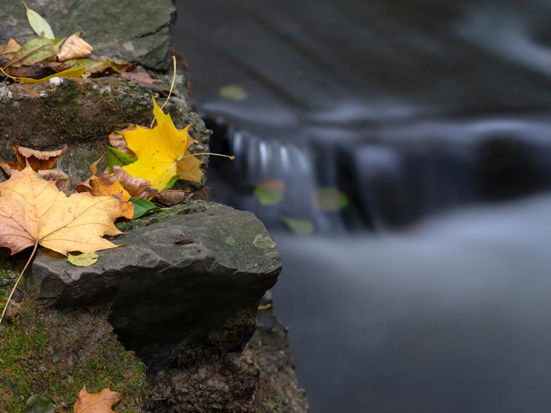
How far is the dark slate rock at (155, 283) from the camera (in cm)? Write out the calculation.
Endpoints: (38, 301), (264, 226)
Real size ≈ 19.3 cm
Apparent size = √((264 - 38)² + (301 - 226)²) = 238 px
Focal length ≈ 1550 px
Depth = focal length · real size / apparent size = 1550 · 19.3 / 238 = 125.7 cm
